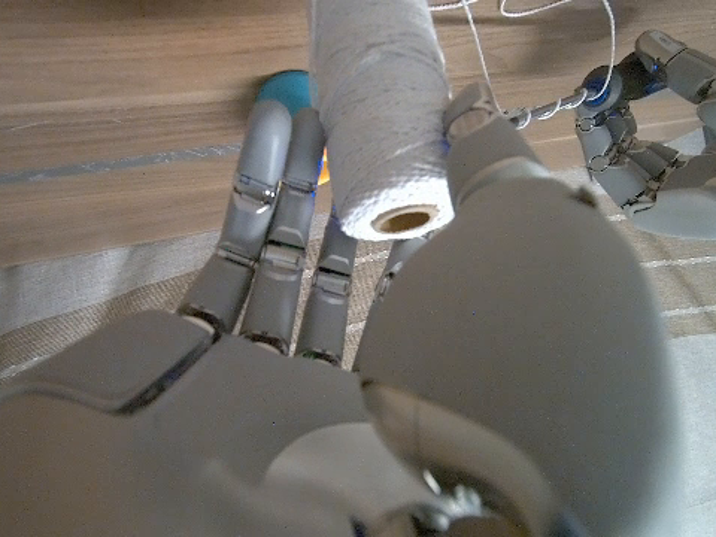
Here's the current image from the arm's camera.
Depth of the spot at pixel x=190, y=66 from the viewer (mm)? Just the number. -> 212
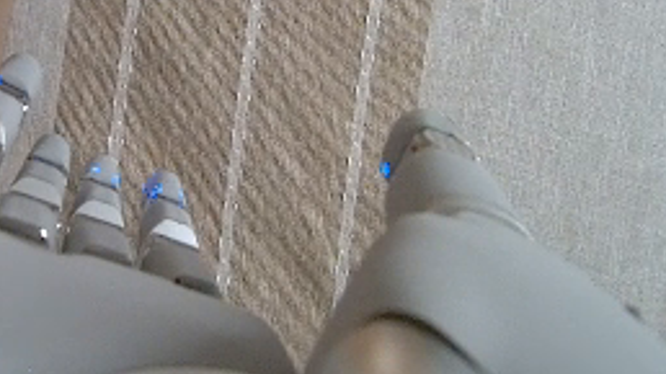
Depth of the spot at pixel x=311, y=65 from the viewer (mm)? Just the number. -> 499
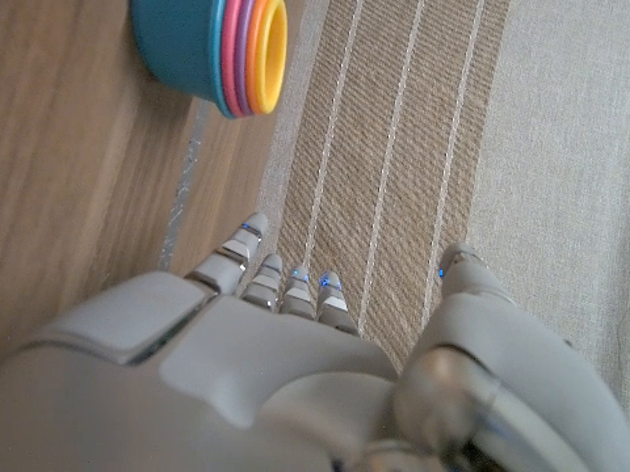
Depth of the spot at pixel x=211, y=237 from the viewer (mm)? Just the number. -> 309
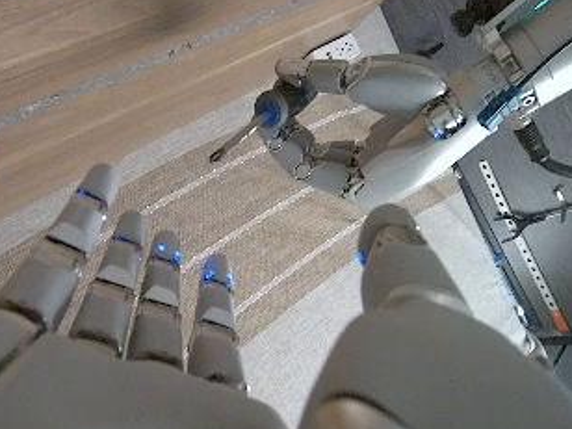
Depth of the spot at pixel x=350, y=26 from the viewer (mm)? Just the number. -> 921
